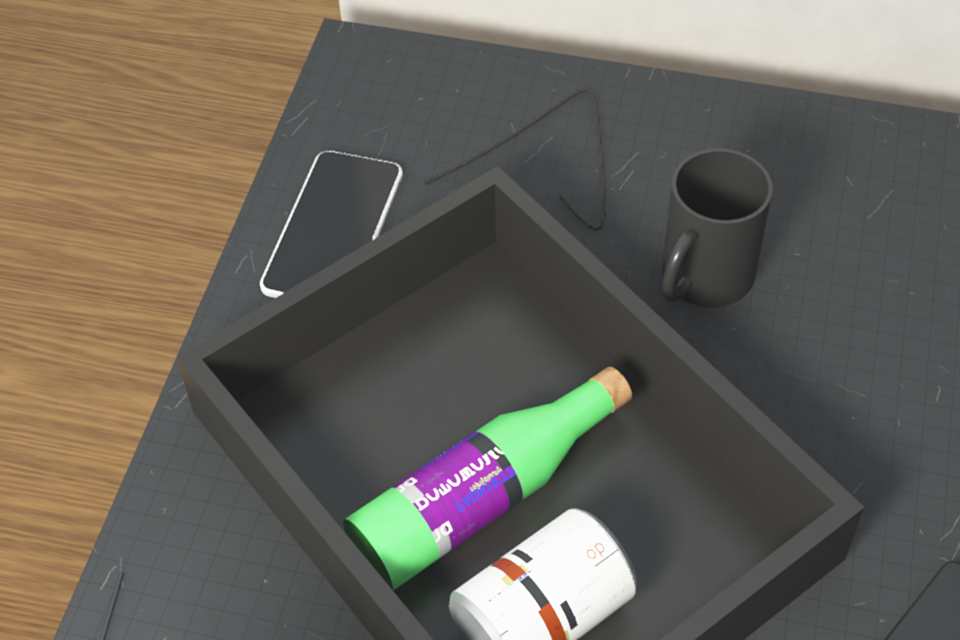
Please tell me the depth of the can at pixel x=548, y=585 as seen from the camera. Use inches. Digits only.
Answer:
39.5
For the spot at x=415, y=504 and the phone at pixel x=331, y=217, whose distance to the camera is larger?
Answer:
phone at pixel x=331, y=217
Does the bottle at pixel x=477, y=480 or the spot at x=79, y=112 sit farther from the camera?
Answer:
spot at x=79, y=112
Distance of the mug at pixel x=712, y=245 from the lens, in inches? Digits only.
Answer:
46.0
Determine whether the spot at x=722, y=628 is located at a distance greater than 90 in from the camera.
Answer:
No.
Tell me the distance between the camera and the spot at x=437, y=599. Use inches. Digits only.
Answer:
42.5
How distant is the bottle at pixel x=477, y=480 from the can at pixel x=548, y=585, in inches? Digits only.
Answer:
4.0
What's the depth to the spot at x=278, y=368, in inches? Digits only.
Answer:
46.8
